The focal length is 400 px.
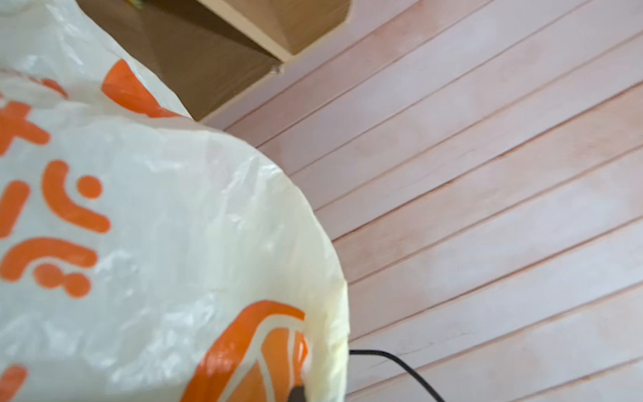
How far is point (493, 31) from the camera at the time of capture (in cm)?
55.9

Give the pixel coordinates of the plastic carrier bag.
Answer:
(8, 241)

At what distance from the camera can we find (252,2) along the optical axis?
1.152 ft

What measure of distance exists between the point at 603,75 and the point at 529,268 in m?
0.253

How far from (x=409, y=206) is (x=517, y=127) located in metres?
0.179

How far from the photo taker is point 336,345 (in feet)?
0.325

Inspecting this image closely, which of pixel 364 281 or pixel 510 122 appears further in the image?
pixel 364 281

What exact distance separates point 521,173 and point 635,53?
0.193 meters

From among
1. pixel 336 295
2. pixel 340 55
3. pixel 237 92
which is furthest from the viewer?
pixel 340 55

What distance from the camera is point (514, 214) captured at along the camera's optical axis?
55.8 cm

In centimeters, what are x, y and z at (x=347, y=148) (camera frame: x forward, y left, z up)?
(62.6, -3.9, 7.7)

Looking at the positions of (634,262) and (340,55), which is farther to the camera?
(340,55)

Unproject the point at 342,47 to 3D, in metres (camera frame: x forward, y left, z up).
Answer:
(0.625, -0.031, 0.228)

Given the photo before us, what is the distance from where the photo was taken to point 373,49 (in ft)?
2.002

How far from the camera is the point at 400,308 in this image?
606 mm

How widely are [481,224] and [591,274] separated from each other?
0.462 ft

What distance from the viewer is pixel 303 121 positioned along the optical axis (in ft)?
2.123

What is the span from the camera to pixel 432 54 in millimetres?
584
